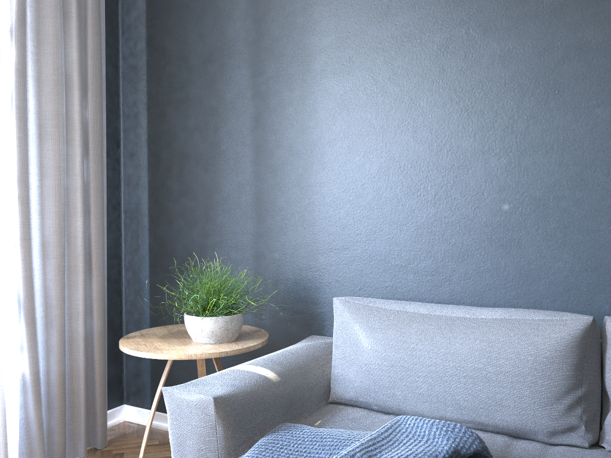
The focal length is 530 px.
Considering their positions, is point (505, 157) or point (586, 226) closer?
point (586, 226)

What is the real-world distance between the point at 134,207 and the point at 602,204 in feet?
7.16

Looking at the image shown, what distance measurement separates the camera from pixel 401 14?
6.90 ft

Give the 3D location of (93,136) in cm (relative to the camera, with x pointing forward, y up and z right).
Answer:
(245, 47, -98)

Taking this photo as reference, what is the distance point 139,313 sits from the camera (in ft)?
9.29

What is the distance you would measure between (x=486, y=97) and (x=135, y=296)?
200 cm

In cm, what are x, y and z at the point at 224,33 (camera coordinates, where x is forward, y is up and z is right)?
(252, 97, -39)

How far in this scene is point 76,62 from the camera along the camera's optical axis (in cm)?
235

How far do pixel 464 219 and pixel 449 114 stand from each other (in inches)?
16.0

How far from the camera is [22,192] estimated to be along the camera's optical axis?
2140 millimetres

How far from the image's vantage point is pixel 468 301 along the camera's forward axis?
2.01 meters

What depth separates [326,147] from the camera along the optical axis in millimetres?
2277

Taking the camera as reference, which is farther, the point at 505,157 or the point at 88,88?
the point at 88,88

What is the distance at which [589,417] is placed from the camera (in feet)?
5.10

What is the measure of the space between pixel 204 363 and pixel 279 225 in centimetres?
69

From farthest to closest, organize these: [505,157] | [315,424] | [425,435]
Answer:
[505,157] → [315,424] → [425,435]

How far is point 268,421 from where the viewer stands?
1.63 m

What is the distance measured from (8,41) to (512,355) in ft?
7.14

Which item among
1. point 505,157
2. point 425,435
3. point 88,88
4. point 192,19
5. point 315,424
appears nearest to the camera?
point 425,435

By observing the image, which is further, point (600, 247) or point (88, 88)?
point (88, 88)

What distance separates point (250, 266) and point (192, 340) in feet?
1.66

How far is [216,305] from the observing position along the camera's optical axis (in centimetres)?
203

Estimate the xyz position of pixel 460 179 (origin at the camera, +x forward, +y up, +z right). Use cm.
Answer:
(201, 22, 59)
